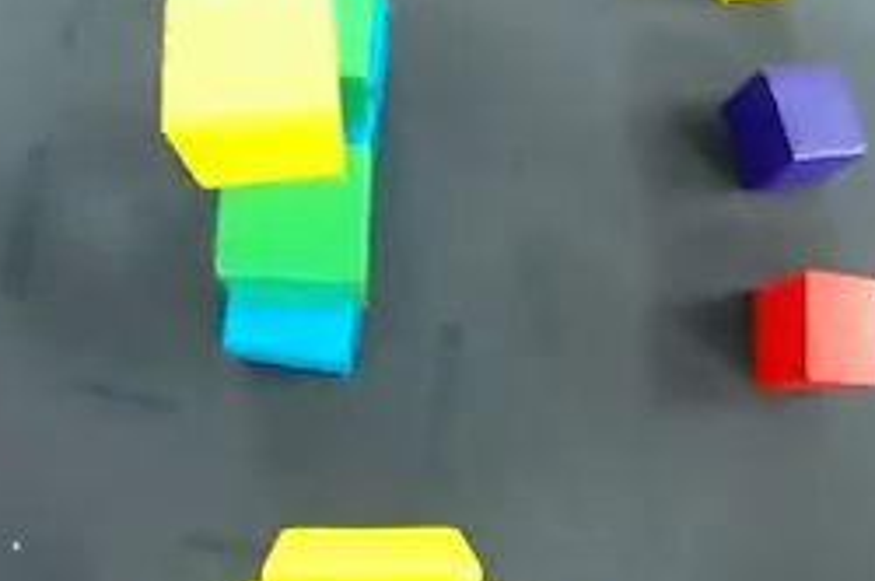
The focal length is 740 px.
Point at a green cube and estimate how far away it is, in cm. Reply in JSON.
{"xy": [285, 232], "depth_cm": 14.7}
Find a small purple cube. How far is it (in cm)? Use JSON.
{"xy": [792, 124], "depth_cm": 18.0}
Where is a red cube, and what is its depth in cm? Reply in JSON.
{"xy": [820, 320], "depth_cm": 17.1}
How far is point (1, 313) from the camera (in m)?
0.204
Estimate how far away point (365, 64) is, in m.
0.154
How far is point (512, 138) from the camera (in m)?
0.211
